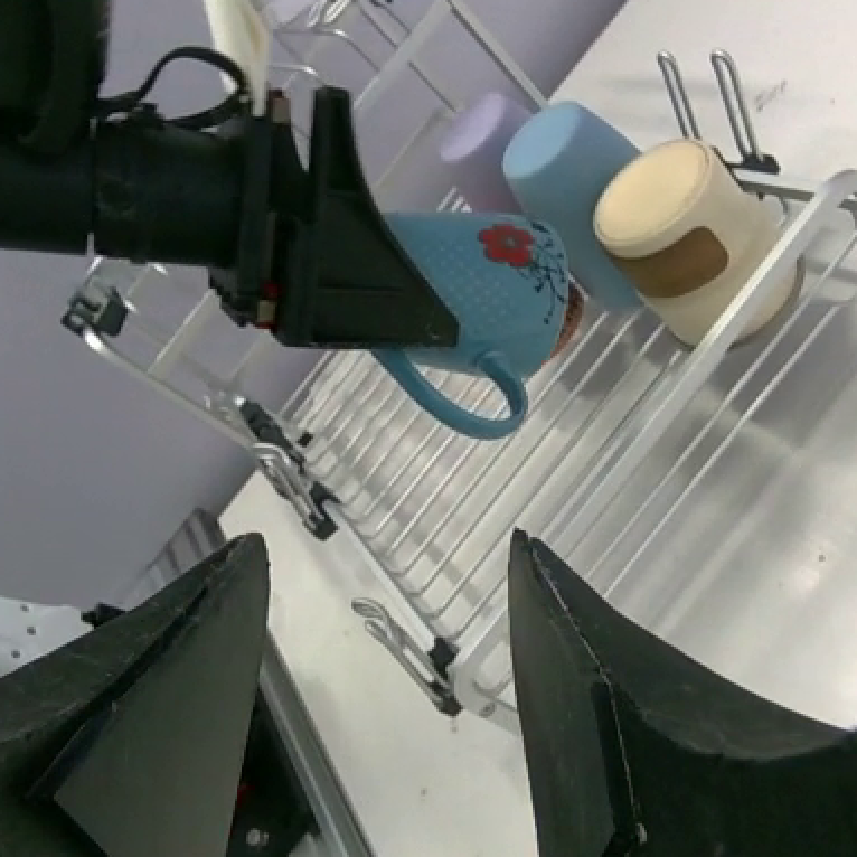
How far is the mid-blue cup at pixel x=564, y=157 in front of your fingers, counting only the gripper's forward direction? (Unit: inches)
12.7
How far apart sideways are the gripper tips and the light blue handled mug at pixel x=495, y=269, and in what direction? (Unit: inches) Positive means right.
1.6
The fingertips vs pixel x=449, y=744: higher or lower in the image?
higher
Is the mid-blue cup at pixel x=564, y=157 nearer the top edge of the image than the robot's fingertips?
yes
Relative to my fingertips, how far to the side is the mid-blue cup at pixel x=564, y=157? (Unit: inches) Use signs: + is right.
3.1
